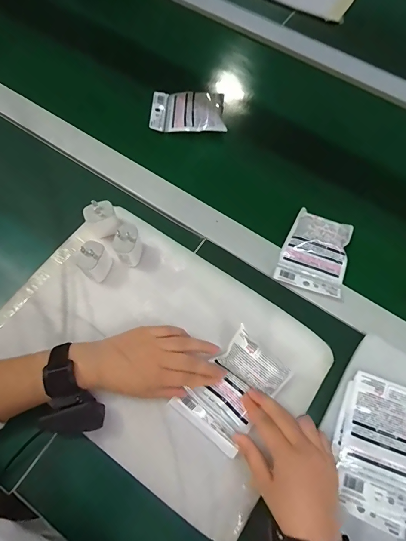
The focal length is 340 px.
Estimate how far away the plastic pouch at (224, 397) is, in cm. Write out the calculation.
Opposite edges: (270, 356), (201, 432)
Actual size ~ 12.5 cm
Size in pixels = sqrt((270 - 201)**2 + (432 - 356)**2) = 103 px
Distance from the camera = focal length * actual size / size in pixels = 340 * 12.5 / 103 = 41.3 cm
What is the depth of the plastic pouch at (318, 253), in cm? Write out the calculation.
Opposite edges: (328, 219), (306, 289)
Actual size ~ 11.1 cm
Size in pixels = sqrt((328 - 306)**2 + (289 - 219)**2) = 73 px
Distance from the camera = focal length * actual size / size in pixels = 340 * 11.1 / 73 = 51.7 cm
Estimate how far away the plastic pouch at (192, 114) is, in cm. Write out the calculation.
Opposite edges: (150, 112), (223, 112)
Actual size ~ 13.1 cm
Size in pixels = 223 - 150 = 73 px
Distance from the camera = focal length * actual size / size in pixels = 340 * 13.1 / 73 = 61.0 cm
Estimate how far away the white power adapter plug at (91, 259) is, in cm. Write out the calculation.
Opposite edges: (81, 246), (108, 275)
Actual size ~ 5.4 cm
Size in pixels = sqrt((108 - 81)**2 + (275 - 246)**2) = 40 px
Distance from the camera = focal length * actual size / size in pixels = 340 * 5.4 / 40 = 45.9 cm
